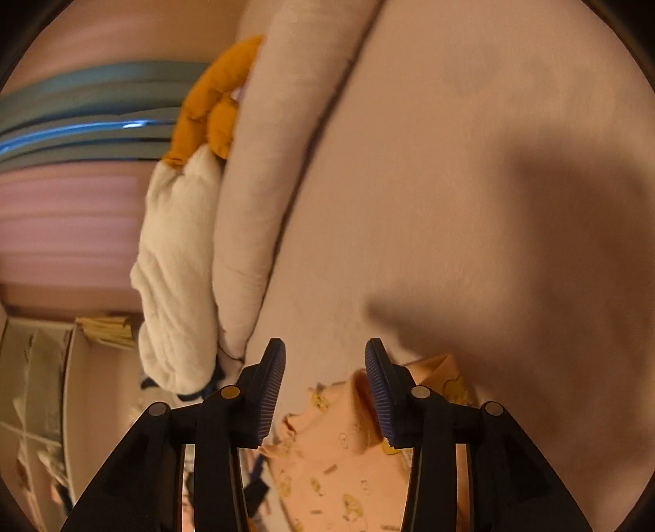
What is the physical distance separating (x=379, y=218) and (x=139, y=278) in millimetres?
431

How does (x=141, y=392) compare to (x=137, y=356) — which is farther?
(x=137, y=356)

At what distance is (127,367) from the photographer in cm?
114.0

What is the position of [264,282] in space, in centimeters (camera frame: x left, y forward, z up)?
(8.6, 33.3, 0.0)

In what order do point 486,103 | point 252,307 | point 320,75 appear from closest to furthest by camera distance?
point 486,103
point 320,75
point 252,307

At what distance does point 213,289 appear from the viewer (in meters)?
0.386

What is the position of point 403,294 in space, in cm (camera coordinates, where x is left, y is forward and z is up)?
(-3.7, 12.1, -0.6)

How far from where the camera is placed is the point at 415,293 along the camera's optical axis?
0.373 feet

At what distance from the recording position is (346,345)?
164 millimetres

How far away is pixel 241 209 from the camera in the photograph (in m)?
0.250

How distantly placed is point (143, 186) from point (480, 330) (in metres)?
1.165

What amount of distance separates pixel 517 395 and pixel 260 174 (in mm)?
247

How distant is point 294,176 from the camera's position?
231 mm

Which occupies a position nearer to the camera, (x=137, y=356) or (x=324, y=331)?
(x=324, y=331)

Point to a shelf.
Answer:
[49, 389]

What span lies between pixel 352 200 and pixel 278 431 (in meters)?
0.308

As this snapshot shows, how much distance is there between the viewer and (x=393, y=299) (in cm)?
12.7

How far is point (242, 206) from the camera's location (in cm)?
24.7
